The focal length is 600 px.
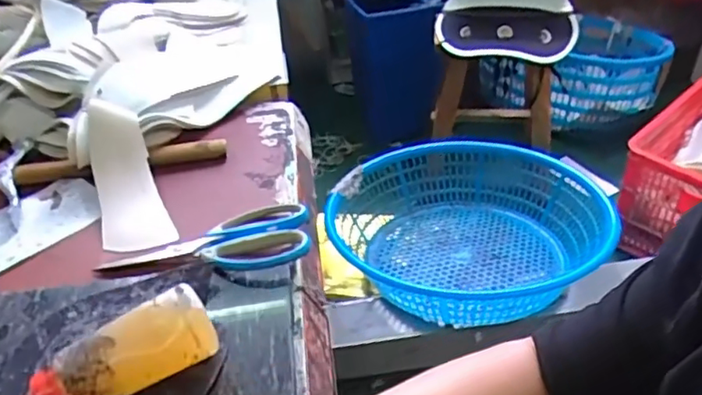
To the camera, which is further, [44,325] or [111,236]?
[111,236]

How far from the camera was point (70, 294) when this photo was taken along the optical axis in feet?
1.602

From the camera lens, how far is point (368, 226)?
1370 mm

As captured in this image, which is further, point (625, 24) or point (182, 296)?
point (625, 24)

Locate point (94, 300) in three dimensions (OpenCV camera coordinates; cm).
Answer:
(-20.6, 8.3, 47.8)

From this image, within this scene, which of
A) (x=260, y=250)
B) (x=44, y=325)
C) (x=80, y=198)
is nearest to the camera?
(x=44, y=325)

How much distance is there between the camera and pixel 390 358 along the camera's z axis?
1.124 m

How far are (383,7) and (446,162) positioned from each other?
64.2 cm

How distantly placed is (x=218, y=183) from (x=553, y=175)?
0.924 metres

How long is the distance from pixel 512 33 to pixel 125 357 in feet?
4.856

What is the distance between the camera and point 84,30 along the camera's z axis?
845 mm

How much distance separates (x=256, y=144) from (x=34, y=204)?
241 millimetres

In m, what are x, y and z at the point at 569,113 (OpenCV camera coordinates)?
(0.752, -0.288, 2.048)

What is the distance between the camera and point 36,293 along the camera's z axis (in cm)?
49.6

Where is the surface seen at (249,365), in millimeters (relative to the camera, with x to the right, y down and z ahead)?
(-72, 118, 419)

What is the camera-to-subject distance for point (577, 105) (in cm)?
205.2

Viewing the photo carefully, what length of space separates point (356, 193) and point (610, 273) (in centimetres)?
54.7

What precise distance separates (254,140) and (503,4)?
126.4 cm

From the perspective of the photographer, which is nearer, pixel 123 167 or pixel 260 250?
pixel 260 250

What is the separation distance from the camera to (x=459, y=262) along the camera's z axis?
1.248 metres

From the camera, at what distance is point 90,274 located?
0.527m

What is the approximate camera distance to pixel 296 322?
46.9cm

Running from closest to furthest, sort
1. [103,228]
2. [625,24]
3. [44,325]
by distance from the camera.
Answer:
[44,325] < [103,228] < [625,24]
